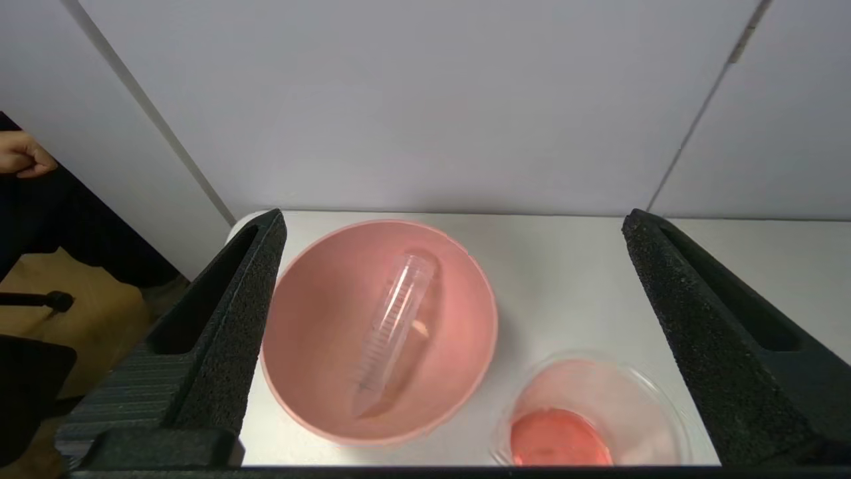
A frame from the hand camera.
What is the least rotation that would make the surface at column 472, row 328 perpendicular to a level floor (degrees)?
25
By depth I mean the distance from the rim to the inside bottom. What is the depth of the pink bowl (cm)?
6.7
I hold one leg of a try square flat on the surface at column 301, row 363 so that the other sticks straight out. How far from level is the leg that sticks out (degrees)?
22
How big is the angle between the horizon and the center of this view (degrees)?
58
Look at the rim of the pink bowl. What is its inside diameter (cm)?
14.1
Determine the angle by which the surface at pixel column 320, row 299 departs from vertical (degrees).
23
